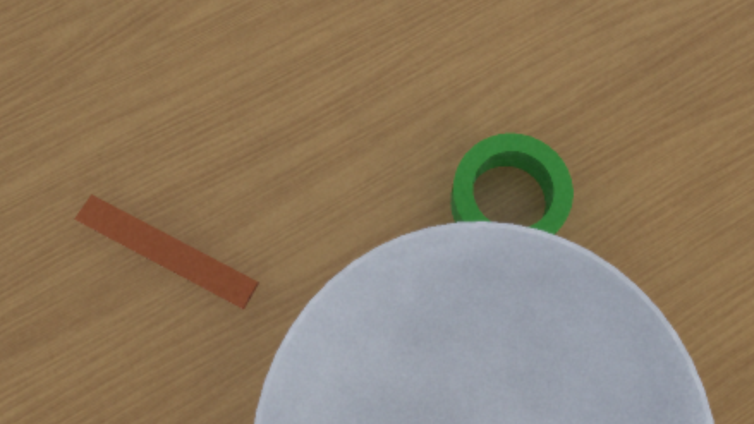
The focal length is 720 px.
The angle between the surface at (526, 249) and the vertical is 10 degrees.
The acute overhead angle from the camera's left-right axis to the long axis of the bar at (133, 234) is 28 degrees.
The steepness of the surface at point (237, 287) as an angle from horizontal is 0 degrees.
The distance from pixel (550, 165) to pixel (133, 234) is 170 mm.
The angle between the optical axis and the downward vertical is 15 degrees.
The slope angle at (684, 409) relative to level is 82 degrees.
